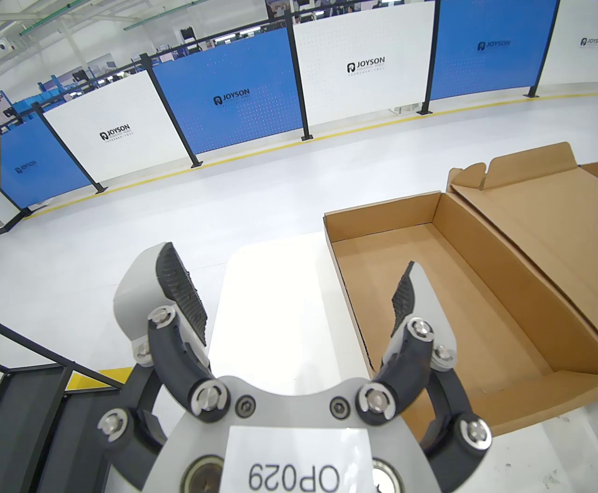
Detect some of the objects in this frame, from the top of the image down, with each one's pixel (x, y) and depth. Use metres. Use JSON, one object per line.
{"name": "black metal post", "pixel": [145, 59], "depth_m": 1.920}
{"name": "white partition panel", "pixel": [358, 63], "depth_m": 2.088}
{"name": "blue partition panel", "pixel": [239, 91], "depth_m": 2.195}
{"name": "black metal post", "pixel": [424, 110], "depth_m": 2.457}
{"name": "white partition panel", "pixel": [123, 127], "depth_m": 2.264}
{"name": "open cardboard box", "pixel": [528, 355], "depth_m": 0.237}

